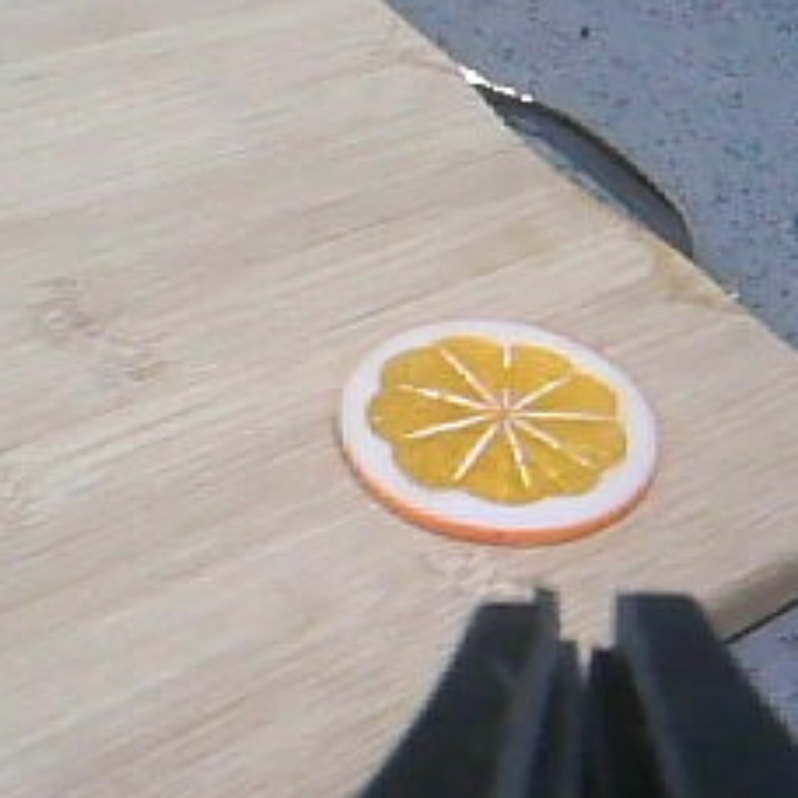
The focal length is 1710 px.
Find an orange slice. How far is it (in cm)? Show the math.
Pixel: (498, 432)
Edges: (341, 434), (656, 434)
Size in the image = 656 - 341 = 315 px
True size ~ 5.7 cm
Distance = focal length * true size / size in the image = 1710 * 5.7 / 315 = 30.9 cm
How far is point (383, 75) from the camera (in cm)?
40.2
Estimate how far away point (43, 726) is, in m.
0.254
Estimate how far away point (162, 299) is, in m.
0.330
